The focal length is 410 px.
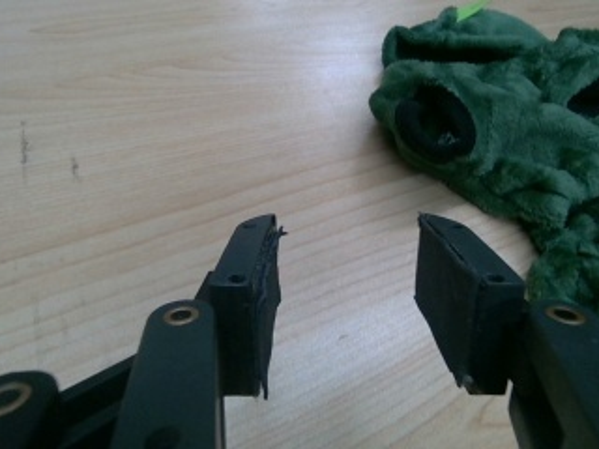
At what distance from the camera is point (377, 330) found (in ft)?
0.537

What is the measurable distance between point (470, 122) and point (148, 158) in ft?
0.494

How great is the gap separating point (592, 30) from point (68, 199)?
0.307 metres

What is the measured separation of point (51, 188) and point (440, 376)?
0.611 feet

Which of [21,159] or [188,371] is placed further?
[21,159]

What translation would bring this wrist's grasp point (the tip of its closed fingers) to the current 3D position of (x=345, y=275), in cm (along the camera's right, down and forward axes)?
(0.8, 1.5, 6.3)

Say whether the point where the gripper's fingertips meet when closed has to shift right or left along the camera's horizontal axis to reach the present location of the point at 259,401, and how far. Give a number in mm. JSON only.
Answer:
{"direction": "left", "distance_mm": 26}

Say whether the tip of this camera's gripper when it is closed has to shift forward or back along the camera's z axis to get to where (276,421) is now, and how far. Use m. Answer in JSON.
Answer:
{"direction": "forward", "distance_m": 0.029}

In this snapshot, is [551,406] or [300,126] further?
[300,126]

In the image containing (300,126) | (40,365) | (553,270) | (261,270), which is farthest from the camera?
(300,126)

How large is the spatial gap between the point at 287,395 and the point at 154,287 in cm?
6.8

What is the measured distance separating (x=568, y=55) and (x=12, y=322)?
1.013 ft

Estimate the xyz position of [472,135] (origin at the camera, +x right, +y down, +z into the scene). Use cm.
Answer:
(7.4, -3.8, 17.1)

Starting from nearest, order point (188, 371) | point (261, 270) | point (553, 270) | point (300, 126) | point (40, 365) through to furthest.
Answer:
point (188, 371)
point (261, 270)
point (40, 365)
point (553, 270)
point (300, 126)

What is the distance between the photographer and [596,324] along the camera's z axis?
64mm

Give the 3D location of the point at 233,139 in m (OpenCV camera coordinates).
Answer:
(-0.035, -0.045, 0.214)

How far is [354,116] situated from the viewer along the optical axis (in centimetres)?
23.3

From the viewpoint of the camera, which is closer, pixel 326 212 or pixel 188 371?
pixel 188 371

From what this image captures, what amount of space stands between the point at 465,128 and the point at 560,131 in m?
0.060

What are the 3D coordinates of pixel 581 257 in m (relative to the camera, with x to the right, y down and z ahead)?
(0.121, 0.014, 0.171)

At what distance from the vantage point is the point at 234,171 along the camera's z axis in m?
0.202

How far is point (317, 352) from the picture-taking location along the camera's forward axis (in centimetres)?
15.7

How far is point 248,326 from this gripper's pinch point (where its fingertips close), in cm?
4.5

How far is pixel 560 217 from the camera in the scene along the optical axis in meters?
0.180

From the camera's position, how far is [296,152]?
0.699 ft

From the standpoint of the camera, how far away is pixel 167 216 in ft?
0.603

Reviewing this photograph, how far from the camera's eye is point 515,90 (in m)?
0.227
